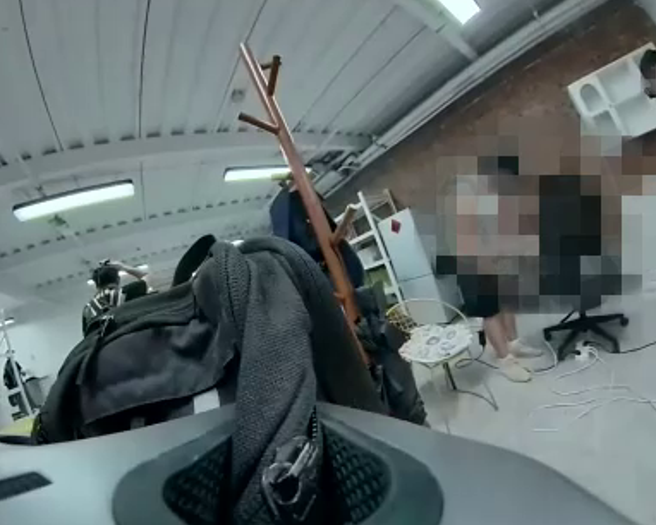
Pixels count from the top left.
Do you see a rack anywhere? Format: JSON
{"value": true}
What's the length of the vector from pixel 473,100 to pixel 217,153? I need it in feet. Format: JSON
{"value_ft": 9.6}
Compute the depth of pixel 421,210 in camera coordinates. I need it in feet. Format: JSON
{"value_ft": 10.6}
